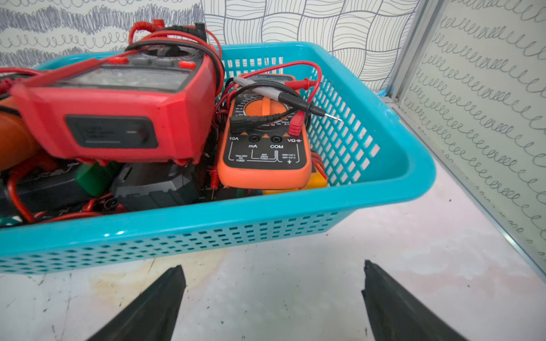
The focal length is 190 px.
In the gripper's frame, the teal basket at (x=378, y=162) sits relative to its pointing line, up or down, at 27 mm up.
For a straight-on approach to the red multimeter at (x=128, y=107), shift the end effector 70 mm to the left and 71 mm up.
From the hand's current position, the teal basket is to the right.
